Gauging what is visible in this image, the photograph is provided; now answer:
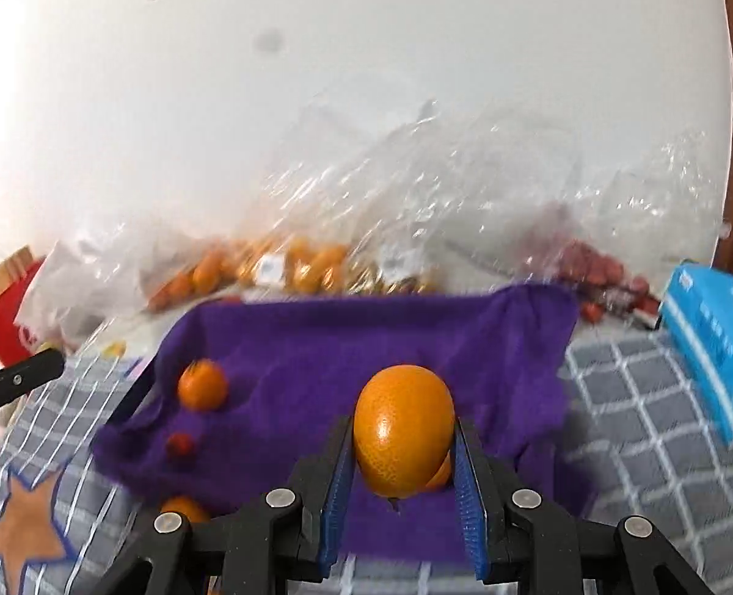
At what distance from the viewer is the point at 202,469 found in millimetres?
239

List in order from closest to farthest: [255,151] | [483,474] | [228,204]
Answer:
[483,474] < [255,151] < [228,204]

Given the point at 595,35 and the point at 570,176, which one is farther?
the point at 595,35

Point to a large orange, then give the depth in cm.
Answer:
[403, 429], 9.8 cm

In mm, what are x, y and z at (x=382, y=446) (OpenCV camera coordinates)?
(4, 41, 97)

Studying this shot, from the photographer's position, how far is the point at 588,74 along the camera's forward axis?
338 millimetres

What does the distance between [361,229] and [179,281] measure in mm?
267

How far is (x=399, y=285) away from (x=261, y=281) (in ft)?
0.596

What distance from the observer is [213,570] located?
0.061 meters

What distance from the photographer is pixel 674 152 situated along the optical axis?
28.7cm

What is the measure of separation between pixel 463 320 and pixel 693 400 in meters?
0.205

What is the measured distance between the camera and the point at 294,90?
0.429m

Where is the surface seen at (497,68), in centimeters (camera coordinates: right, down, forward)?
(14.6, -27.8, 36.7)

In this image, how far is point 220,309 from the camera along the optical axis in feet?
1.230

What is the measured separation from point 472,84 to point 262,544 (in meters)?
0.468

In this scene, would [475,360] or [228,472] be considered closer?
[228,472]

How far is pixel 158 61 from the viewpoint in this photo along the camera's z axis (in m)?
0.426

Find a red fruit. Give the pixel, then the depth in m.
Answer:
(180, 444), 0.240 m

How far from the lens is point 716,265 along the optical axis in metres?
0.383
